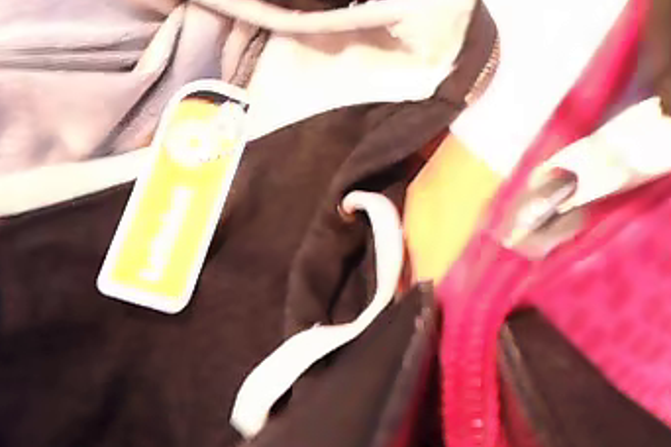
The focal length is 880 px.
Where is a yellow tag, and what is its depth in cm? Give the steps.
Position in the image: (154, 261)
Opposite edges: (138, 303), (225, 85)
Apparent size = √((225 − 138)² + (303 − 85)²) = 235 px
Actual size ≈ 10.2 cm
Distance = focal length × actual size / apparent size = 880 × 10.2 / 235 = 38.2 cm
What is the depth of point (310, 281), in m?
0.337
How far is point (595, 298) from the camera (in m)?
0.125
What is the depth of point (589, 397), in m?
0.094
